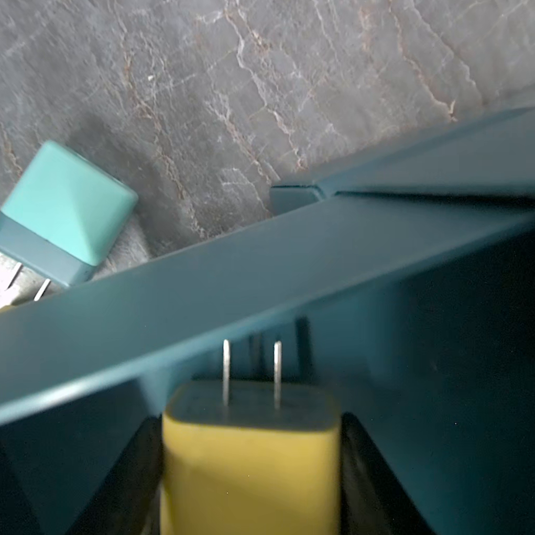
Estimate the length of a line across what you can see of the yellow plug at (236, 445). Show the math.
Physical size: about 4.0 cm
Edges: (163, 445), (340, 445)
Size in the image = 340 - 163 = 177 px
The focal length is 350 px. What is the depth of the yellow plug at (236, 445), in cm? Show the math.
Depth = focal length * physical size / size in the image = 350 * 4.0 / 177 = 7.9 cm
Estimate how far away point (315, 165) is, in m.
0.183
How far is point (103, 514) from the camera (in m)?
0.062
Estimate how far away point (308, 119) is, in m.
0.179
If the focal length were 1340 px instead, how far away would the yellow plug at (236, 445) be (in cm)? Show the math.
Depth = focal length * physical size / size in the image = 1340 * 4.0 / 177 = 30.3 cm
